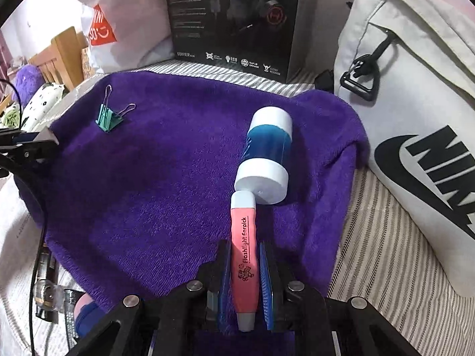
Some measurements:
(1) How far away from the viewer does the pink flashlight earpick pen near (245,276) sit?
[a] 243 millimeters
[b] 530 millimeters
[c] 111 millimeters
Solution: c
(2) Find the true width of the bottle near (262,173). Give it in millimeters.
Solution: 31 millimeters
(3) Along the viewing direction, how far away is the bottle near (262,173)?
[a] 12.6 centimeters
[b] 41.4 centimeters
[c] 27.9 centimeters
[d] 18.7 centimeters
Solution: a
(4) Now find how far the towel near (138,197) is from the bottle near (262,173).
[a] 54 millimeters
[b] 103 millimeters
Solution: b
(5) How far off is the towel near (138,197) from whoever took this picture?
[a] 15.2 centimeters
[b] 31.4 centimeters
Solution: a
